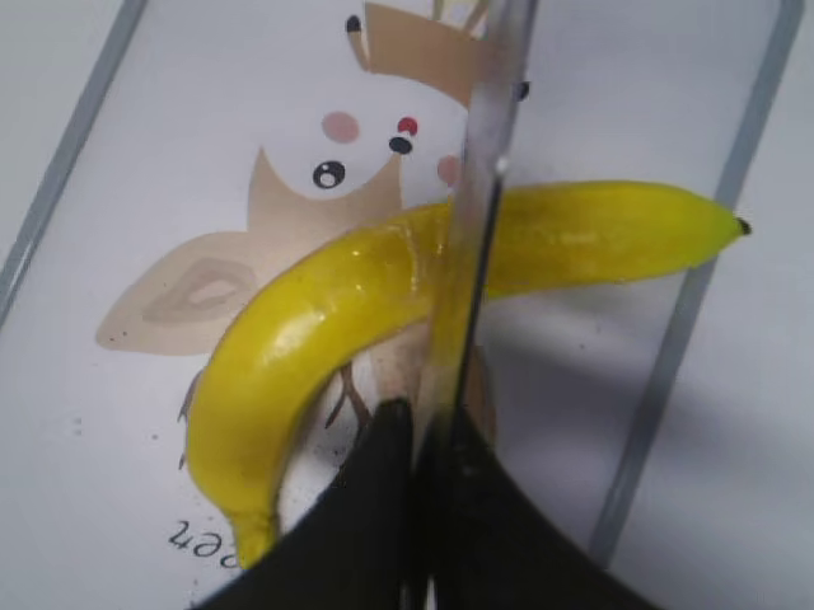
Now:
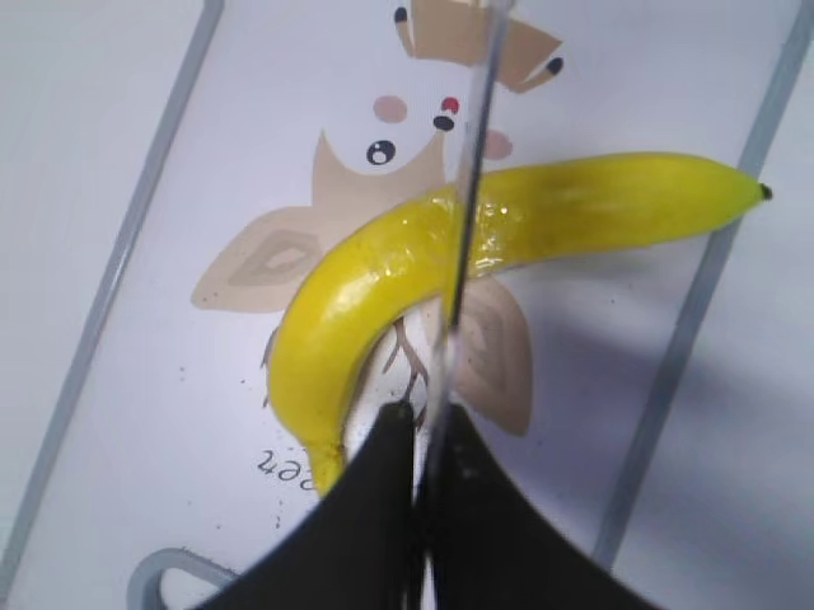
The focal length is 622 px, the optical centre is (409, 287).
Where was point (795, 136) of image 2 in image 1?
[769, 172]
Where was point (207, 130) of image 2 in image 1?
[124, 141]
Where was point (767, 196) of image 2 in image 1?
[745, 230]
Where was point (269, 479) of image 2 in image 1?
[182, 555]
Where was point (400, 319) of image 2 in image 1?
[348, 365]
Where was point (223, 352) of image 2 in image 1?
[132, 402]
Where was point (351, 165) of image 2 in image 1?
[295, 188]
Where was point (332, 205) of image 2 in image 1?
[270, 231]
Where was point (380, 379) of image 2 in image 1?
[323, 434]
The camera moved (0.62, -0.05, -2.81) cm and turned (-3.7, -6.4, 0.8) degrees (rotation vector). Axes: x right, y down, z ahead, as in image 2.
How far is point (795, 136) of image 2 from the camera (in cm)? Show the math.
Same point in image 1: (769, 172)
Lens distortion: small
Without the rotation = (769, 172) rotated by (3.7, 6.4, -0.8) degrees = (873, 113)
Shift in x = 873 − 795 = 78 px
Pixels from centre = 873 − 409 = 464 px
Depth = (focal length × move right − pixels from centre × move ahead) ÷ shift = (622 × 0.62 − 464 × (-2.81)) ÷ 78 = (385.64 − (-1303.84)) ÷ 78 = 1689.48 ÷ 78 = 21.7 cm
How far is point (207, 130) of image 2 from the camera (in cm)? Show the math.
Same point in image 1: (124, 141)
Lens distortion: small
Without the rotation = (124, 141) rotated by (3.7, 6.4, -0.8) degrees = (198, 109)
Shift in y = 109 − 130 = -21 px
Pixels from centre = 109 − 287 = -178 px
Depth = (focal length × move down − pixels from centre × move ahead) ÷ shift = (622 × (-0.05) − (-178) × (-2.81)) ÷ (-21) = (-31.1 − 500.18) ÷ (-21) = -531.28 ÷ (-21) = 25.3 cm
